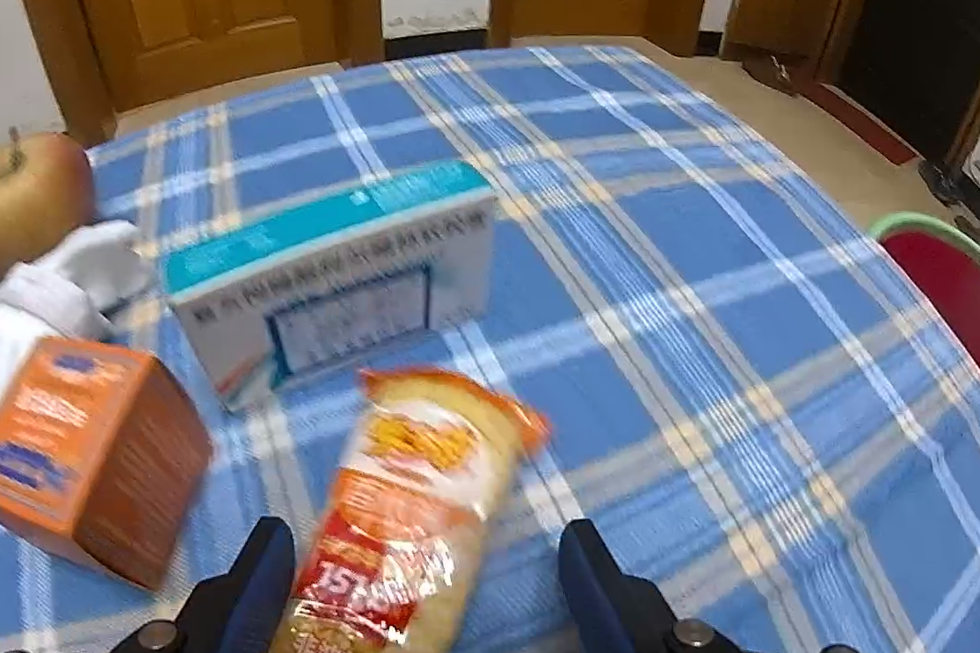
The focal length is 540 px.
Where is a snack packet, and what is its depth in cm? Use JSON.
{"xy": [372, 620], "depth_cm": 10.1}
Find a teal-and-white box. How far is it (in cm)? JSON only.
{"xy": [284, 298], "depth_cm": 13.0}
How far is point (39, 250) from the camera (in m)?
0.17
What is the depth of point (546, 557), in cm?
12.9
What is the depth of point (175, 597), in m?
0.12
